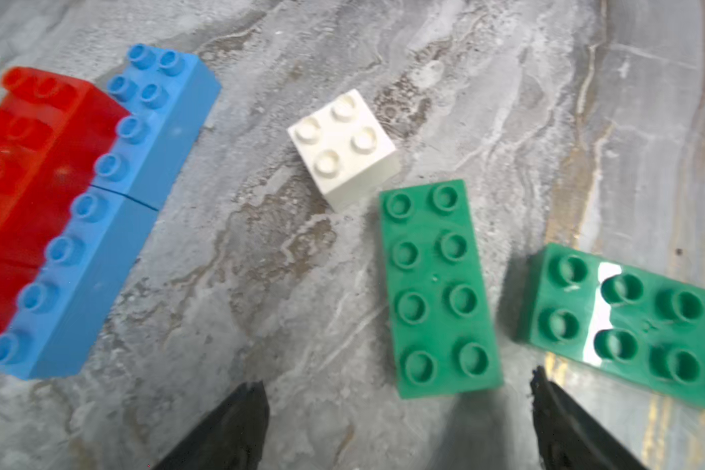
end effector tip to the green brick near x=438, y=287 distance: 0.033 meters
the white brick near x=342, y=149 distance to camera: 0.126 meters
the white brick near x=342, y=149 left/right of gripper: left
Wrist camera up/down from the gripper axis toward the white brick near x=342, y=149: up
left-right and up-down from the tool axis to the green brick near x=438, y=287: 0.012 meters to the right / 0.020 meters up
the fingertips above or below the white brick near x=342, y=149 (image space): below
